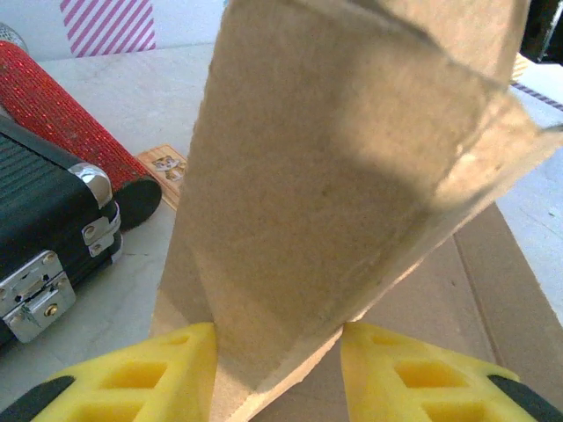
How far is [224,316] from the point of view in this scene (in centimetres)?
8.8

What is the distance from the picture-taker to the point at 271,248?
0.227 ft

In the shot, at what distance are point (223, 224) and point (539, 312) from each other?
227 mm

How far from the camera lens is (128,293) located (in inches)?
7.23

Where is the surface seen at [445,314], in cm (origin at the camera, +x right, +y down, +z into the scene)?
(10.4, 6.3, 21.1)

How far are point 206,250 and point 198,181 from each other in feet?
0.057

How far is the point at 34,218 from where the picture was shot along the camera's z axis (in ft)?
0.429

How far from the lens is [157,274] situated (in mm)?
194

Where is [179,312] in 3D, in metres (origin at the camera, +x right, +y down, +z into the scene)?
(-0.028, 0.029, 0.100)

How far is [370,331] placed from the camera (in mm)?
83

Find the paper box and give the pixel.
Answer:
(351, 176)

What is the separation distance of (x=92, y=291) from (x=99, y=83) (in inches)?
8.87

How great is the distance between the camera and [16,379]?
5.80 inches

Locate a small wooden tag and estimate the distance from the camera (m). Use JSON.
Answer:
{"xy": [167, 165], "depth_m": 0.237}

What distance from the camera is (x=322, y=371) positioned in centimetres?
17.3

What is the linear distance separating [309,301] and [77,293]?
0.155m

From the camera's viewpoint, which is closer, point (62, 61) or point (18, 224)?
point (18, 224)

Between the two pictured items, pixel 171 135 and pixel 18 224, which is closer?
pixel 18 224

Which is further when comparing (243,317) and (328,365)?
(328,365)
